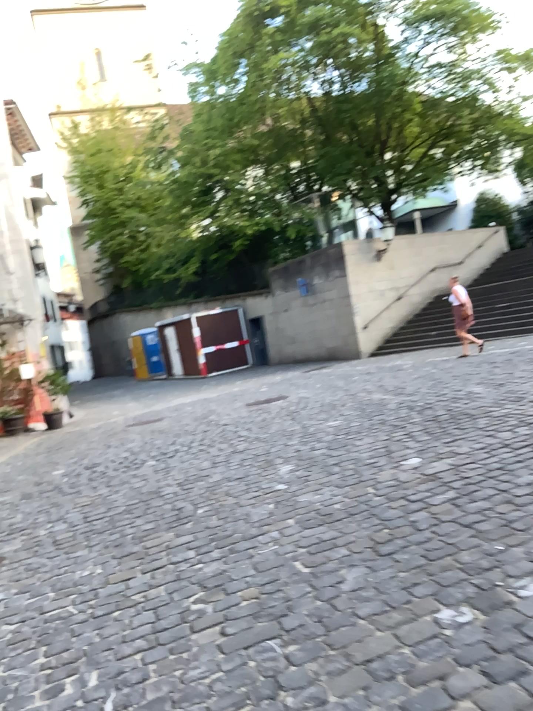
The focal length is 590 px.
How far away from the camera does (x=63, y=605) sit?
311 centimetres

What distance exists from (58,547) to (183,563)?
1.26m

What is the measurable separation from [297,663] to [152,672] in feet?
1.93

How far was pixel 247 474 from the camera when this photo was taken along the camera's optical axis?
4941mm

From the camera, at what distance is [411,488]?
379cm

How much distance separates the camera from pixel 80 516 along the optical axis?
4.72m

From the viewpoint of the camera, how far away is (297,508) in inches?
153

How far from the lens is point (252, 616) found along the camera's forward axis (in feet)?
8.46

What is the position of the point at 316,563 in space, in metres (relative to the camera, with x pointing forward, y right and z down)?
(2.97, 0.26, 1.08)

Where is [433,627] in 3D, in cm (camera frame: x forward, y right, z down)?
(222, 63, 105)

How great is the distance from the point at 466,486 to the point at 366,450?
141 cm

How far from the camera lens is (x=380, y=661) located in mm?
2102

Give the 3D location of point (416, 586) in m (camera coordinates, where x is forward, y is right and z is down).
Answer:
(2.55, 0.65, 1.02)

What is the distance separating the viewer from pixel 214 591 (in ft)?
9.49

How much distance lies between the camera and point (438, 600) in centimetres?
240
